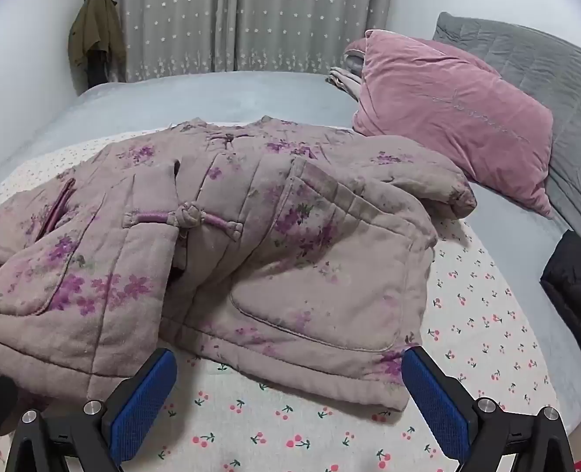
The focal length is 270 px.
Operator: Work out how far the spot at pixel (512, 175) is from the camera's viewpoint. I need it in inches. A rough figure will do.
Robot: 20 inches
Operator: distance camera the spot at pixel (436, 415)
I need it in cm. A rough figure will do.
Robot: 7 centimetres
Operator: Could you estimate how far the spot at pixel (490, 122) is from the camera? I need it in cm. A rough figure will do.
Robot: 51 centimetres
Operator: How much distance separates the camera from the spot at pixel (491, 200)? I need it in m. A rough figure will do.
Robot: 0.44 metres
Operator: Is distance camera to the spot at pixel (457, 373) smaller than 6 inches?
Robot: no
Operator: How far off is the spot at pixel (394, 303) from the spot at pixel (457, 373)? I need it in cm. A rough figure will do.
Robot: 10 centimetres
